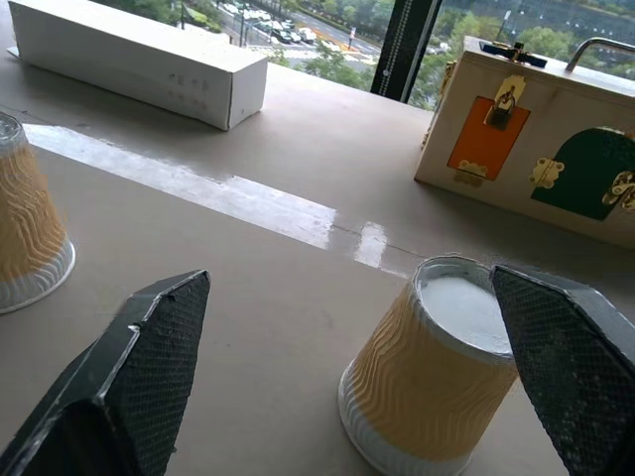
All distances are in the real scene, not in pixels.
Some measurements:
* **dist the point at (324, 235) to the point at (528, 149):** 21.3 cm
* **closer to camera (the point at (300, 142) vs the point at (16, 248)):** The point at (16, 248)
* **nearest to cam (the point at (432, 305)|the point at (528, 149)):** The point at (432, 305)
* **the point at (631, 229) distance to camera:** 36.6 cm
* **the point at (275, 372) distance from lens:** 20.9 cm
